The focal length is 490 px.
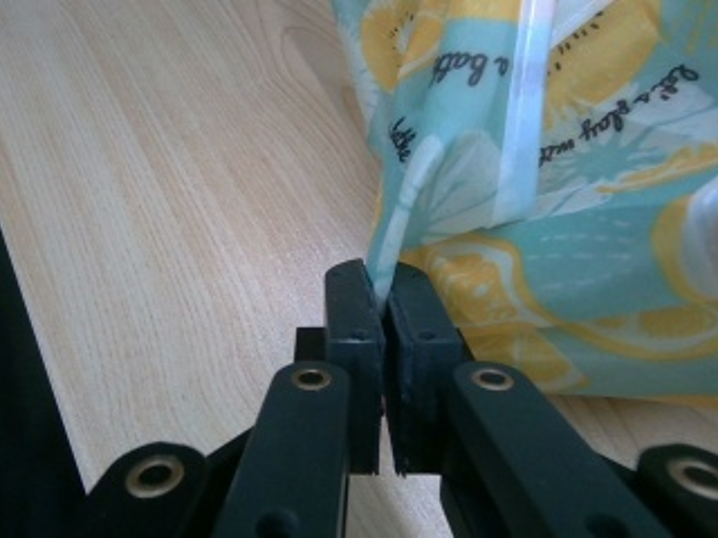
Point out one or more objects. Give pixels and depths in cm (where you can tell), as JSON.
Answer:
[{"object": "wooden table", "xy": [167, 191], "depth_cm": 16.2}, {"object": "bag", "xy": [629, 191]}]

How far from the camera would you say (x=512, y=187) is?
98 mm

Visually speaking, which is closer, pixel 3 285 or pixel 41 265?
pixel 41 265

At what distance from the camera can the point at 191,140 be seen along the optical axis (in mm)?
173

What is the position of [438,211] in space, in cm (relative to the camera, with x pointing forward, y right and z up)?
(9.7, 1.5, 1.1)

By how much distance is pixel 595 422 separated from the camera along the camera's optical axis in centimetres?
11.5

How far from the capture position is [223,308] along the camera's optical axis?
0.144 m

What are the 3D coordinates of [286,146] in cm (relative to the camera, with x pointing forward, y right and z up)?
(17.2, -2.6, 4.3)

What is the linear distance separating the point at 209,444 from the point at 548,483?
98 mm

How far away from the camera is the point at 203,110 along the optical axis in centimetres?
17.9

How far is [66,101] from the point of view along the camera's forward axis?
18.1 centimetres

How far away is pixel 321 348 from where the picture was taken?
0.280ft

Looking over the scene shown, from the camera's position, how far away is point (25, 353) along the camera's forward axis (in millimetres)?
223

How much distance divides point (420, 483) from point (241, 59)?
166 millimetres

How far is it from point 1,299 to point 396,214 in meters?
0.235

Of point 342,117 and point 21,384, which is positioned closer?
point 342,117

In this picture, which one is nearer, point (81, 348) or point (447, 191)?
point (447, 191)

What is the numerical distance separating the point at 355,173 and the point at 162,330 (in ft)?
0.264
